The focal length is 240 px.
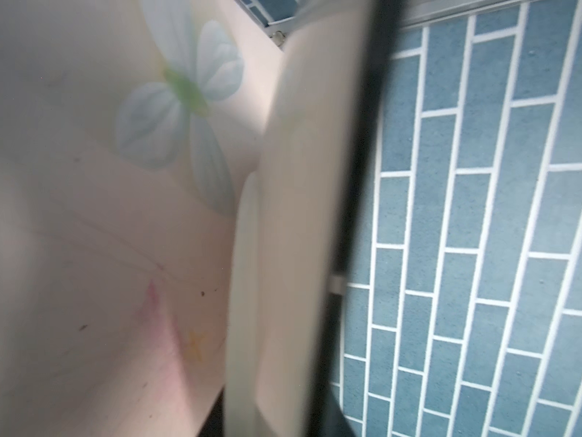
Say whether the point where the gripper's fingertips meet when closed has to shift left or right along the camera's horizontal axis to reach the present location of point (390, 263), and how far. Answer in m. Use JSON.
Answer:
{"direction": "right", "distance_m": 0.148}

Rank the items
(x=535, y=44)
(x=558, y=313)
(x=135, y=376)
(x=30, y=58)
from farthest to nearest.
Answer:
(x=558, y=313) → (x=535, y=44) → (x=135, y=376) → (x=30, y=58)

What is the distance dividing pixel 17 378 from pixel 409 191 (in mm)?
361

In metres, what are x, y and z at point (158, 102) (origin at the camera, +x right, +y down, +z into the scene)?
(-0.058, -0.046, 0.106)

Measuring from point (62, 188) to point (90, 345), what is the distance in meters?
0.049

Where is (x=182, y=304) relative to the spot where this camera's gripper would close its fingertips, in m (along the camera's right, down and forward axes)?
(-0.048, -0.018, 0.028)

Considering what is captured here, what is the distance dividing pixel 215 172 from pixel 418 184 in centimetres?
27.4

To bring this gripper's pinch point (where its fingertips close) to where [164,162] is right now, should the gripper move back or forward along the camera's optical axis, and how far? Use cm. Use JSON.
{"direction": "forward", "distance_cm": 1.9}

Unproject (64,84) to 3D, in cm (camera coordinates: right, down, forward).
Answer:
(-6.9, -3.8, 7.3)

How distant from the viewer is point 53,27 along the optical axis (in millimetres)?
71

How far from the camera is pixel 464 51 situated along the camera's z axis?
290 millimetres

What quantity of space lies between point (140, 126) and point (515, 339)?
45.1 centimetres

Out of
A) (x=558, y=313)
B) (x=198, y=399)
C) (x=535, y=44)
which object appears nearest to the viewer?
(x=198, y=399)

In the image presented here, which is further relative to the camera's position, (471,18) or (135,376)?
(471,18)

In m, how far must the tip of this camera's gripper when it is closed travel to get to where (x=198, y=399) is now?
0.071

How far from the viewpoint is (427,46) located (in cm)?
29.9

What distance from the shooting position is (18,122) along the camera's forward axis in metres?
0.062

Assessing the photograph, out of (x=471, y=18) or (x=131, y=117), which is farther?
(x=471, y=18)

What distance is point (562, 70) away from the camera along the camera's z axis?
0.271 m

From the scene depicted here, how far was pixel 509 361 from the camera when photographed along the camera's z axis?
0.331 metres

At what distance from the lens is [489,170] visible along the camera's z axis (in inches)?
11.88

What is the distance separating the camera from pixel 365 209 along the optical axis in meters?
0.351

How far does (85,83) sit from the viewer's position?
7.8 cm

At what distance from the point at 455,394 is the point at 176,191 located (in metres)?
0.461

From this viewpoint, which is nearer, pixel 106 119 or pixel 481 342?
pixel 106 119

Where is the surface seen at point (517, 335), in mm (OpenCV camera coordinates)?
(286, 139, 323)

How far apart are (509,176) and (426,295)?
6.39 inches
